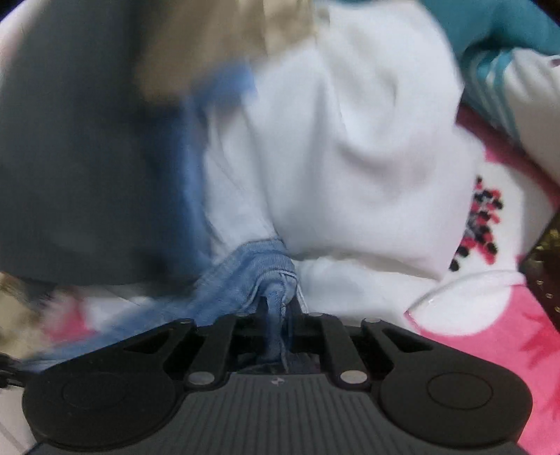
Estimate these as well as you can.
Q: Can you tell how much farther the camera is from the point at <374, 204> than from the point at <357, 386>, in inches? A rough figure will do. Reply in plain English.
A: 3 in more distance.
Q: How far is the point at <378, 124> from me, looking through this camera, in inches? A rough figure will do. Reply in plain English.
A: Its depth is about 4 in.
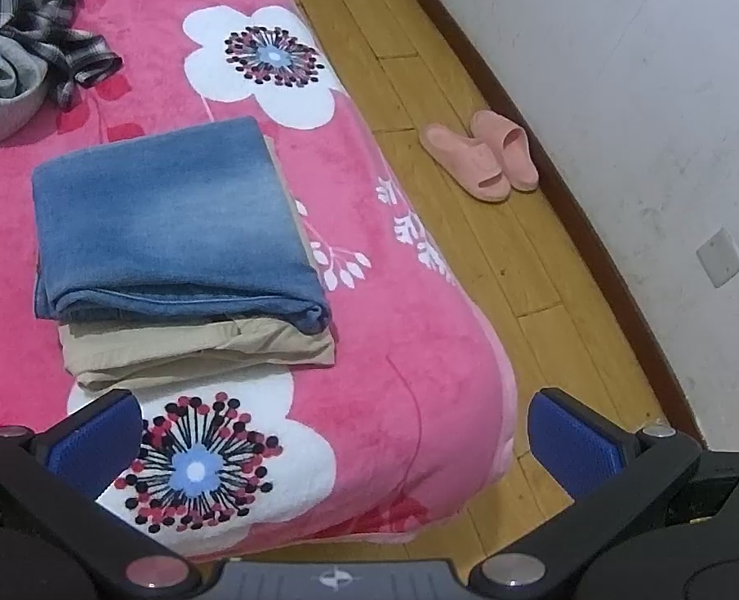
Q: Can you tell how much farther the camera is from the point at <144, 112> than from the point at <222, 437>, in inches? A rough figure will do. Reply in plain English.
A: 6 in more distance.
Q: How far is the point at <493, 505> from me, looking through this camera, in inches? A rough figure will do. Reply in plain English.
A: Its depth is about 38 in.
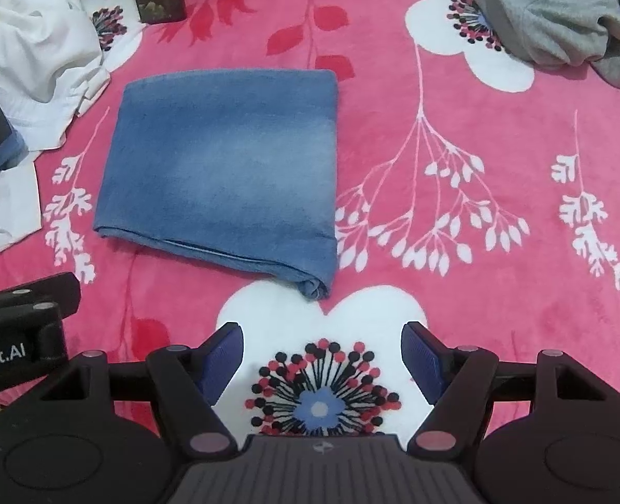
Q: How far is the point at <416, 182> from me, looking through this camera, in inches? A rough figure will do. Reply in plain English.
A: Its depth is about 15 in.
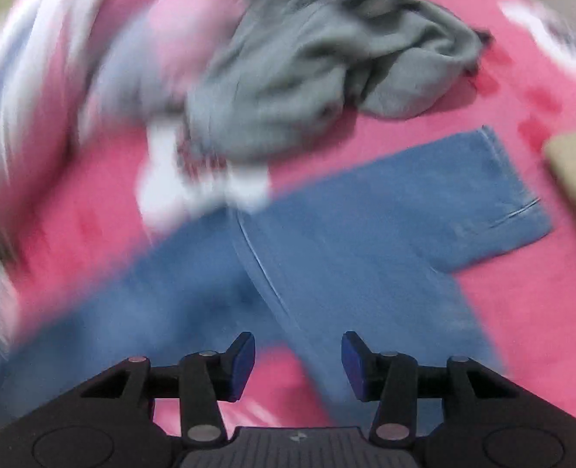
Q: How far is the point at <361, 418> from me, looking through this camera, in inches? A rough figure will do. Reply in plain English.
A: Its depth is about 8 in.
